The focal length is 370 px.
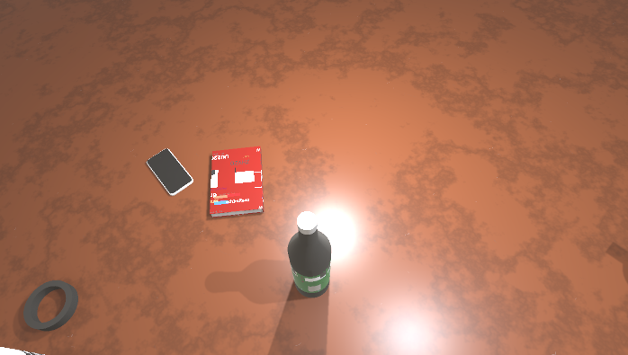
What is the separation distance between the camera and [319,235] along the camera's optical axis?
60.0 centimetres

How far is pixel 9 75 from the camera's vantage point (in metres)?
1.16

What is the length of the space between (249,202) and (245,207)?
0.051 ft

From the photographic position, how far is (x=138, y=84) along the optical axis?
1121mm

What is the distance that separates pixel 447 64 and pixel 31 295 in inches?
48.64

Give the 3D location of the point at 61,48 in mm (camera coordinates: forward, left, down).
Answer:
(1225, 885, -449)

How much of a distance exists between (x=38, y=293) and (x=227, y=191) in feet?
1.51

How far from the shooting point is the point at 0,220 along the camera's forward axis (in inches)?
34.51

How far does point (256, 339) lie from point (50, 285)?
47.1 cm

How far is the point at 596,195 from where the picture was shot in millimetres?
890

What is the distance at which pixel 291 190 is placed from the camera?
909 mm

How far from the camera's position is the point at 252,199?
0.88 m

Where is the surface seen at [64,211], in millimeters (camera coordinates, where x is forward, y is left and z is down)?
(887, 635, 87)

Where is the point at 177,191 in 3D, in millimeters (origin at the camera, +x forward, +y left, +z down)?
(906, 348, 37)

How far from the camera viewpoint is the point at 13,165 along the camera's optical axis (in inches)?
38.01

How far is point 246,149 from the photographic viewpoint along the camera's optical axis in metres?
0.95
